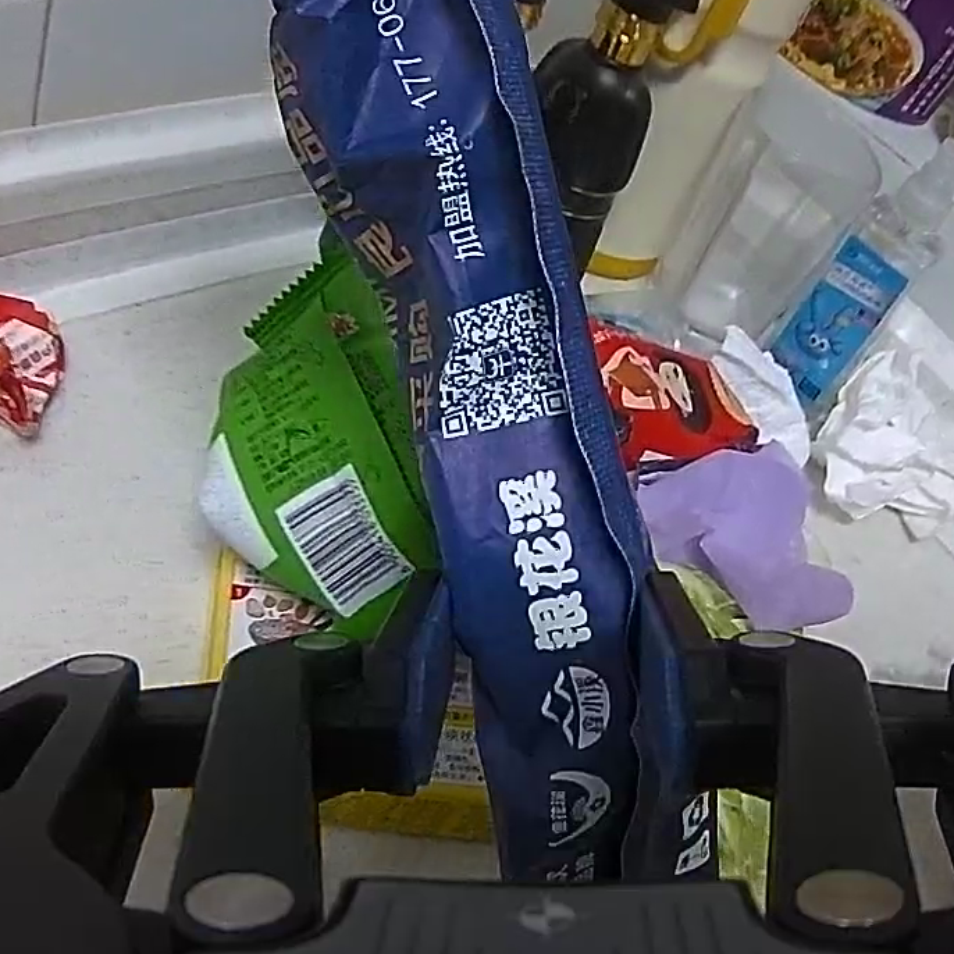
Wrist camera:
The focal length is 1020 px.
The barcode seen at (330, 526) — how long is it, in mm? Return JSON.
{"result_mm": 29}
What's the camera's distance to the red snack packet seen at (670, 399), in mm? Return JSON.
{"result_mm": 302}
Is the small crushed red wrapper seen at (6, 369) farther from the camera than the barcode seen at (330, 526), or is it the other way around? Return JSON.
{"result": "small crushed red wrapper"}
